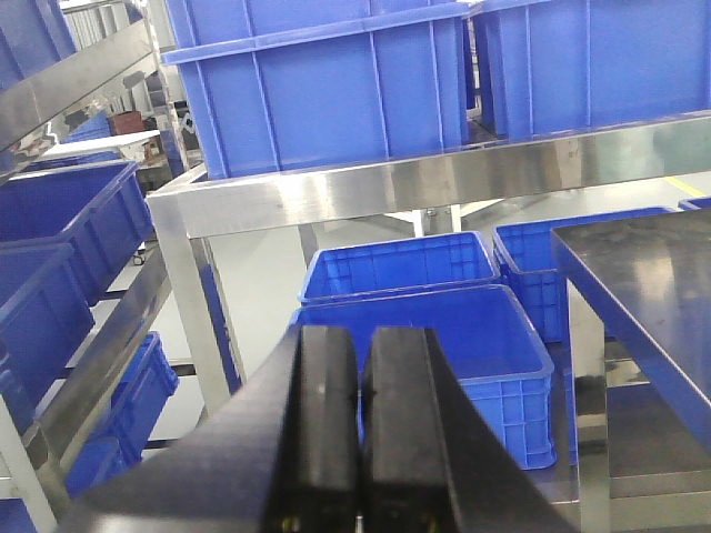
1. Which is closest to the camera between the spot at pixel (271, 99) and the spot at pixel (107, 217)?
A. the spot at pixel (271, 99) B. the spot at pixel (107, 217)
A
2. Order the spot at pixel (363, 159) and the spot at pixel (517, 363) by distance to the camera: which is closest?
A. the spot at pixel (363, 159) B. the spot at pixel (517, 363)
A
3. The shelf at (444, 179) and the spot at pixel (662, 269): which is further from the camera?
A. the spot at pixel (662, 269) B. the shelf at (444, 179)
B
4. I'd like the distance from the camera to the spot at pixel (509, 147).
A. 129 centimeters B. 12 centimeters C. 27 centimeters D. 59 centimeters
D
